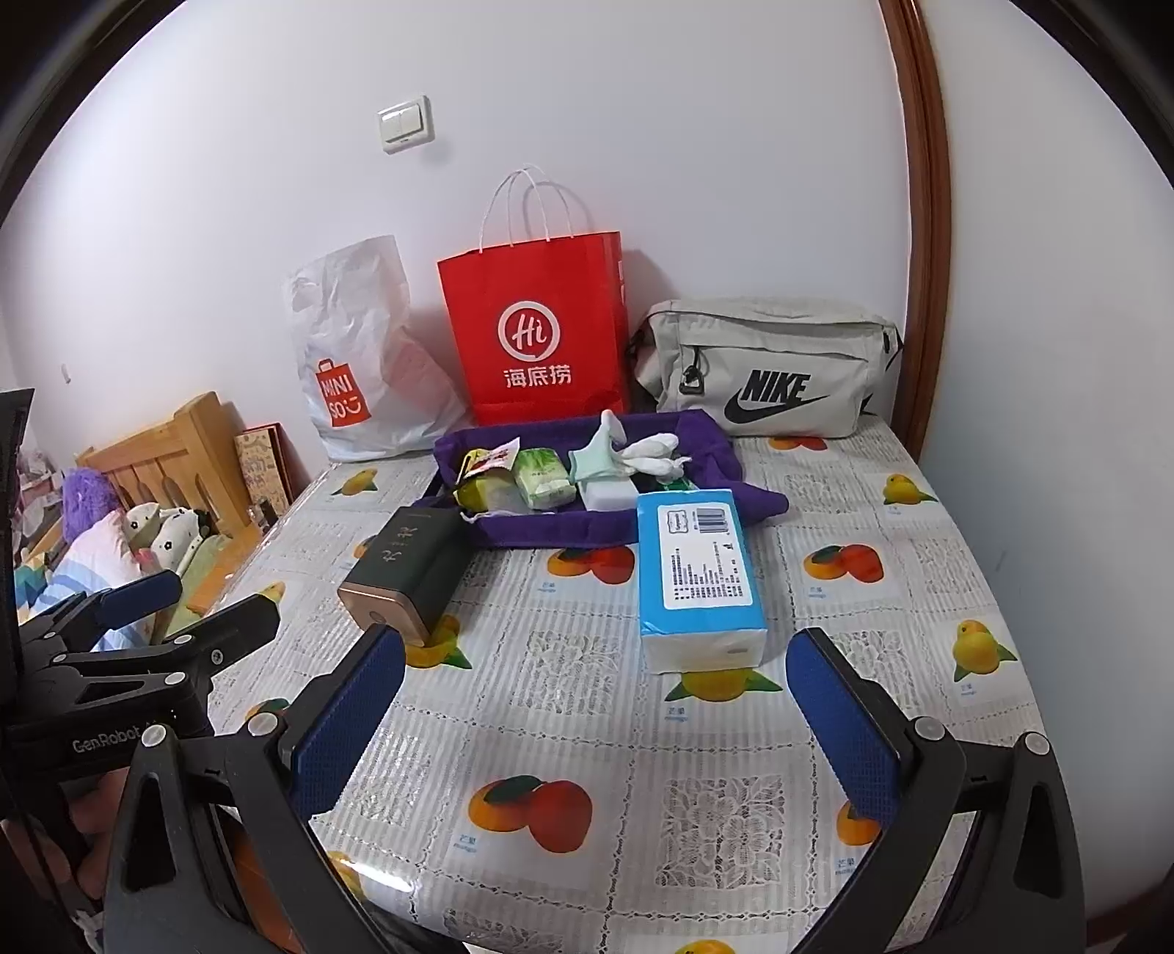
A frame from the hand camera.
To grasp the blue tissue pack, the gripper must open about 86 mm.
Measured from the camera, the purple cloth tray is 482 mm away.
